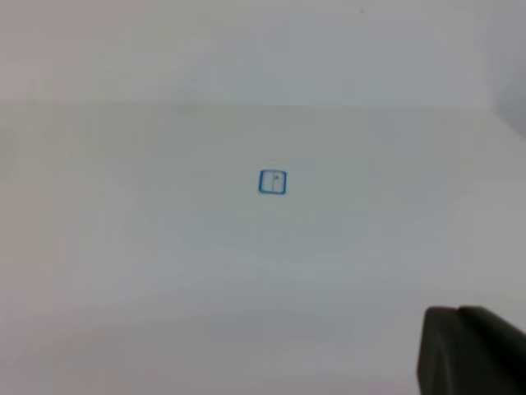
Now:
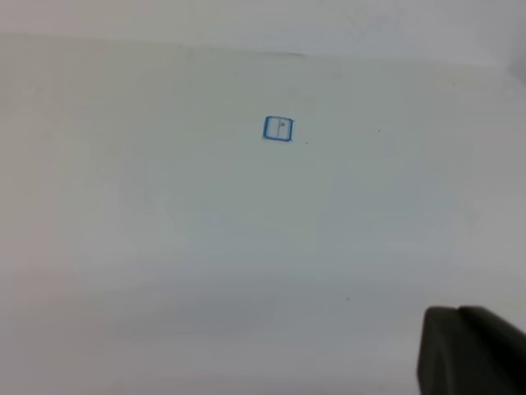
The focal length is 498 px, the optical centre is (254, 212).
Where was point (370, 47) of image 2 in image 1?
[355, 93]
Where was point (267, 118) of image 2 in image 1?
[261, 172]
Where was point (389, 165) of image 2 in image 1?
[381, 211]
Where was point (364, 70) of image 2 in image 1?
[351, 115]
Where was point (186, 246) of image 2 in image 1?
[190, 308]
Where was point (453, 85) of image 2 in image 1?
[438, 124]
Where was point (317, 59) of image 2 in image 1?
[306, 108]
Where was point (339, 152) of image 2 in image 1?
[331, 201]
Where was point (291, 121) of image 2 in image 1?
[285, 174]
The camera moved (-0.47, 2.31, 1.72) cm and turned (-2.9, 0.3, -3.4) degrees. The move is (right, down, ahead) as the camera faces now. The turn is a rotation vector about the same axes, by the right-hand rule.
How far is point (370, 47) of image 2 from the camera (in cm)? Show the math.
Same point in image 1: (355, 93)
Lens distortion: small
Without the rotation = (355, 93) rotated by (2.9, -0.3, 3.4) degrees = (361, 72)
Disparity in y = 72 - 47 = 25 px
Pixels from centre = 72 - 212 = -140 px
Depth = (focal length · move down - pixels from centre · move ahead) / disparity = (498 · 2.31 - (-140) · 1.72) / 25 = (1150.38 - (-240.8)) / 25 = 1391.18 / 25 = 55.6 cm
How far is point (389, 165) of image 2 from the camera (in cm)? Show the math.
Same point in image 1: (381, 211)
Lens distortion: small
Without the rotation = (381, 211) rotated by (2.9, -0.3, 3.4) degrees = (379, 193)
Disparity in y = 193 - 165 = 28 px
Pixels from centre = 193 - 212 = -19 px
Depth = (focal length · move down - pixels from centre · move ahead) / disparity = (498 · 2.31 - (-19) · 1.72) / 28 = (1150.38 - (-32.68)) / 28 = 1183.06 / 28 = 42.3 cm
